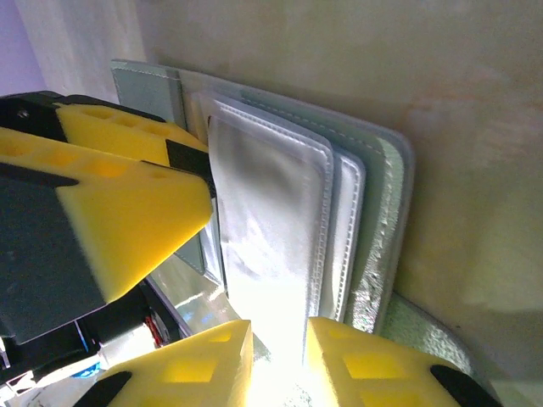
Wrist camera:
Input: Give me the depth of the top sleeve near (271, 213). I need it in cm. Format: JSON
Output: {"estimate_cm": 9.9}
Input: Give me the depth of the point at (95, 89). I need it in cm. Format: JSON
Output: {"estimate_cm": 26.1}
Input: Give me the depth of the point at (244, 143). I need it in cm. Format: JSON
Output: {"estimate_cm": 9.9}
